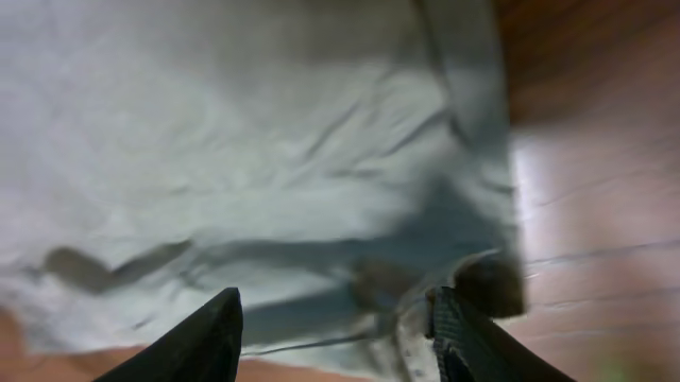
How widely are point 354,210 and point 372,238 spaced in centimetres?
1.5

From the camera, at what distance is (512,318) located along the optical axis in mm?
144

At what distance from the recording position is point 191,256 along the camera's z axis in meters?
0.20

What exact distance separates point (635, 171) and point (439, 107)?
0.06 meters

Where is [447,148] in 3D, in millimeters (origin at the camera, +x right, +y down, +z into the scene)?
(37, -14, 114)

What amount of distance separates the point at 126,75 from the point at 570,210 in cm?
17.6

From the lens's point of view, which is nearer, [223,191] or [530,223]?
[530,223]

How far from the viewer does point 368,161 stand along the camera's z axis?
0.416 ft

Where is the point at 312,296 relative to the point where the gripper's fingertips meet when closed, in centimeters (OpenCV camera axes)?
(-1.2, 2.1, 8.6)

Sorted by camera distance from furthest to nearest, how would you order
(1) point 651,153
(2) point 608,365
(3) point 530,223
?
(2) point 608,365, (3) point 530,223, (1) point 651,153

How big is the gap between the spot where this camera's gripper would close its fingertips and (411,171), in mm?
57

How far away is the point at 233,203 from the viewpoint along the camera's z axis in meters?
0.17

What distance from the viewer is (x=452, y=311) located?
81 millimetres

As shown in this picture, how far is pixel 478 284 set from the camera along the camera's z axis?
14.0 centimetres

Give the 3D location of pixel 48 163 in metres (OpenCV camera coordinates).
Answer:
(-0.167, -0.015, 0.197)

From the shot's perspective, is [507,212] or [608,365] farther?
[608,365]

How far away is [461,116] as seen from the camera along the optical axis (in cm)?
10.7

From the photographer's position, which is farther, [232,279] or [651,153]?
[232,279]

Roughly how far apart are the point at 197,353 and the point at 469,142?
95 millimetres

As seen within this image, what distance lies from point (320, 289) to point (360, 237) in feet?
0.15

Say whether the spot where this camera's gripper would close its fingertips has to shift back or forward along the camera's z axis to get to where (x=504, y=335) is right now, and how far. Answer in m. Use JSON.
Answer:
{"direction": "back", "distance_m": 0.028}

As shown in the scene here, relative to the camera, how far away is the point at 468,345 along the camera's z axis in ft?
0.24

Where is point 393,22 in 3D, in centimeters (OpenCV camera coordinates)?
(1.6, -4.8, 9.8)

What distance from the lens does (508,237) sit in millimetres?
124

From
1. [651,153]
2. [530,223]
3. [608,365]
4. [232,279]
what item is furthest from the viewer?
[232,279]

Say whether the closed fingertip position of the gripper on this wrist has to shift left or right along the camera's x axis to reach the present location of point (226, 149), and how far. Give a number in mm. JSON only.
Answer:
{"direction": "left", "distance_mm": 47}
